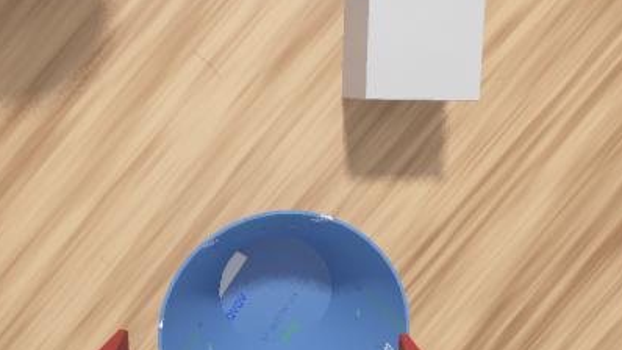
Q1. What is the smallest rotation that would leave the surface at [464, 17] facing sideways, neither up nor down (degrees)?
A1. roughly 90 deg

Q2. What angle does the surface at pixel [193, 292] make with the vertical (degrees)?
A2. roughly 24 deg

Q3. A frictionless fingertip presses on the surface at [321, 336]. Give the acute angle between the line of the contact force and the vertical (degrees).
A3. roughly 64 deg

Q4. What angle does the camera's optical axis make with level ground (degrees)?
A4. roughly 78 deg

